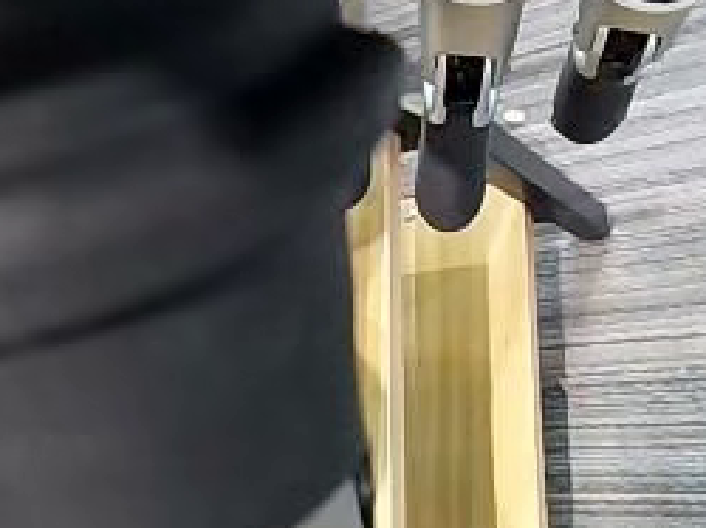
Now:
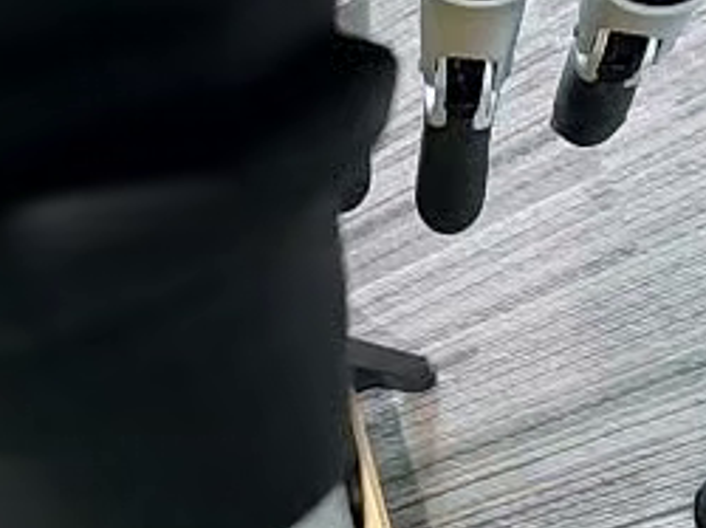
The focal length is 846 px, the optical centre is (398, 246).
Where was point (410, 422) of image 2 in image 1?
[571, 268]
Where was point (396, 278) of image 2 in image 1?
hidden
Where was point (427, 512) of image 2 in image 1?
[567, 359]
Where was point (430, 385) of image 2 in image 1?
[603, 236]
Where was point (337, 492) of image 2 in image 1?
on the gripper
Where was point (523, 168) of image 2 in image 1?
out of view
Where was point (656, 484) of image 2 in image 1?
out of view
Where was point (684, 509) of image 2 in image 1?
out of view
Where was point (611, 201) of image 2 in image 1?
out of view
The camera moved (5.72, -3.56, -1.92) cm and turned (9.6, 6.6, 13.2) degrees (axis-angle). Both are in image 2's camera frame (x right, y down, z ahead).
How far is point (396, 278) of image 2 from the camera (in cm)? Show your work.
Same point in image 1: hidden, so can't triangulate
Estimated depth ≈ 66.5 cm
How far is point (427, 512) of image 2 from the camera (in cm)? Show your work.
Same point in image 1: (567, 359)
Lens distortion: small
Corrected for the turn = (567, 359) rotated by (-9.6, -6.6, -13.2) degrees = (510, 472)
Disparity in x = 510 - 427 = 83 px
Pixels from centre = 510 - 398 = 112 px
Depth = (focal length · move right - pixels from centre · move ahead) / disparity = (846 · 5.72 - 112 · (-1.92)) / 83 = (4839.12 - (-215.04)) / 83 = 5054.16 / 83 = 60.9 cm
